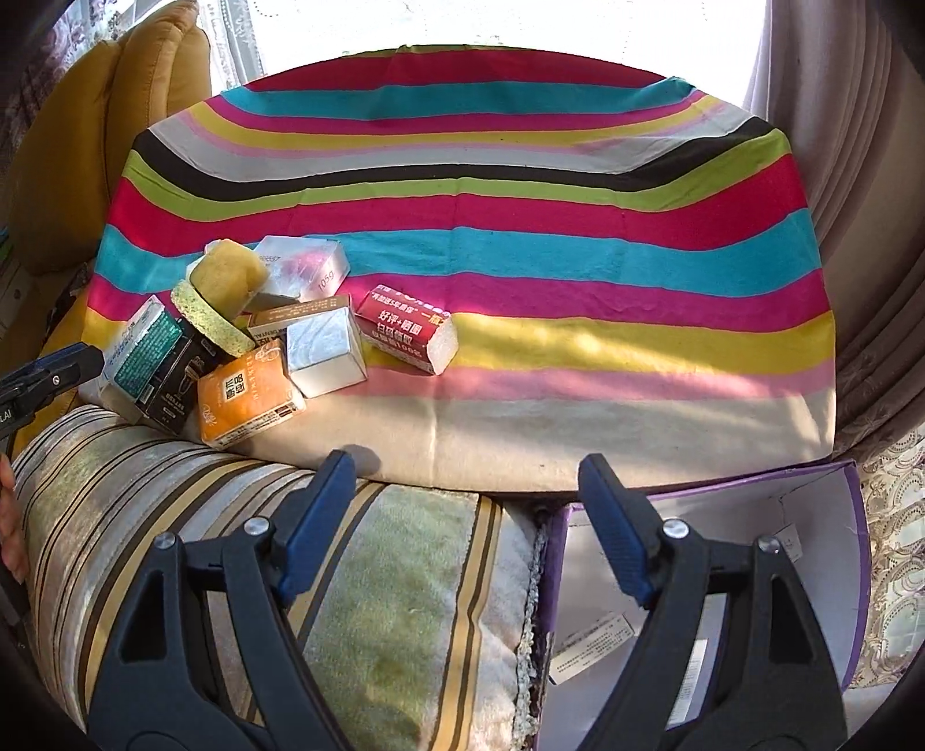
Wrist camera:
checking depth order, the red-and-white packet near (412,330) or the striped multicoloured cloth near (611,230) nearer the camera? red-and-white packet
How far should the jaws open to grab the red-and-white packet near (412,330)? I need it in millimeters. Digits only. 37
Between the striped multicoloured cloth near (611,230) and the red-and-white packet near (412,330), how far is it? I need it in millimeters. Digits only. 239
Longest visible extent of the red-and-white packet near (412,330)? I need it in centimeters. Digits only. 6.6
